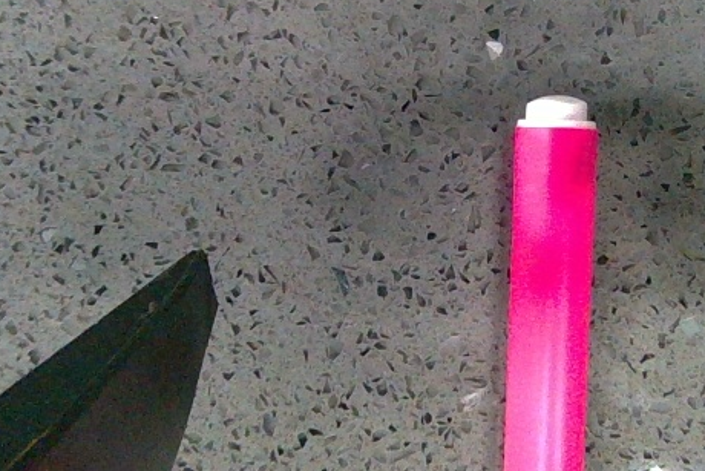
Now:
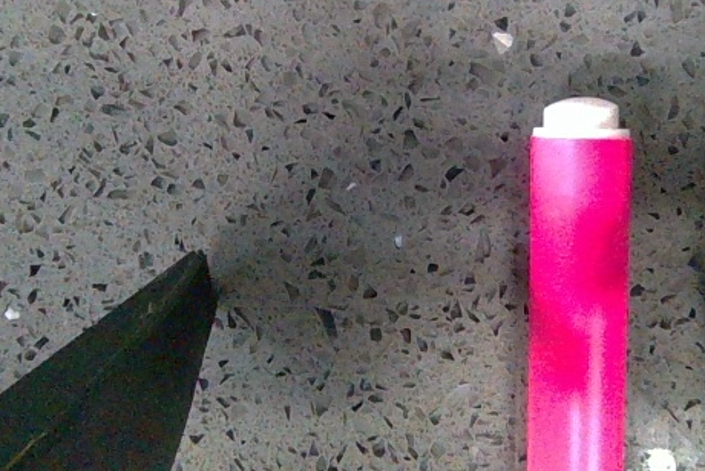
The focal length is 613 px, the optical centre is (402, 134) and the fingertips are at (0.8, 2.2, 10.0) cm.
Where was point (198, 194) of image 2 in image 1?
[237, 169]
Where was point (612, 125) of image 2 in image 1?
[581, 117]
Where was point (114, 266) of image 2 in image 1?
[164, 227]
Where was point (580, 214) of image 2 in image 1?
[553, 189]
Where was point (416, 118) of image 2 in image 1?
[420, 111]
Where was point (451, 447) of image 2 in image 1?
[443, 389]
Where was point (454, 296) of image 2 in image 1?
[449, 261]
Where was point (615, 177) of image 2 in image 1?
[582, 159]
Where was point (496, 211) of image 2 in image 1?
[485, 190]
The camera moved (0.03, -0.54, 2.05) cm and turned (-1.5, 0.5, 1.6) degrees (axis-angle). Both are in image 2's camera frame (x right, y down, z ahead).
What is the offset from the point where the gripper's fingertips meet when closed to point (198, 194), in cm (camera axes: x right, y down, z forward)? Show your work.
Match in image 1: (237, 169)
Lens distortion: small
Corrected for the turn = (237, 169) rotated by (1.5, -0.5, -1.6) degrees = (232, 158)
Disparity in y = 158 - 194 = -36 px
Pixels from centre = 158 - 134 = 24 px
Depth = (focal length * move down - pixels from centre * move ahead) / disparity = (613 * (-0.54) - 24 * 2.05) / (-36) = (-331.02 - 49.2) / (-36) = -380.22 / (-36) = 10.6 cm
Right of the camera = (x - centre x) * depth / focal length = (198 - 402) * 10.6 / 613 = -3.5 cm
Down from the camera = (y - centre y) * depth / focal length = (194 - 134) * 10.6 / 613 = 1.0 cm
Offset = (right, down, depth) - fingertips = (-3.5, 1.0, 10.6) - (0.8, 2.2, 10.0) = (-4.3, -1.2, 0.6) cm
Would closing now pinch that exact spot? maybe
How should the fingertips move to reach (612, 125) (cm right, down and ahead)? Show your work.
Match in image 1: (581, 117)
Lens distortion: small
Corrected for the turn = (581, 117) rotated by (1.5, -0.5, -1.6) degrees = (575, 96)
Disparity in x = 575 - 612 = -37 px
Pixels from centre = 575 - 402 = 173 px
Depth = (focal length * move right - pixels from centre * move ahead) / disparity = (613 * 0.03 - 173 * 2.05) / (-37) = (18.39 - 354.65) / (-37) = -336.26 / (-37) = 9.1 cm
Right of the camera = (x - centre x) * depth / focal length = (612 - 402) * 9.1 / 613 = 3.1 cm
Down from the camera = (y - centre y) * depth / focal length = (125 - 134) * 9.1 / 613 = -0.1 cm
Offset = (right, down, depth) - fingertips = (3.1, -0.1, 9.1) - (0.8, 2.2, 10.0) = (2.3, -2.3, -0.9) cm
Would closing now pinch that exact spot? no
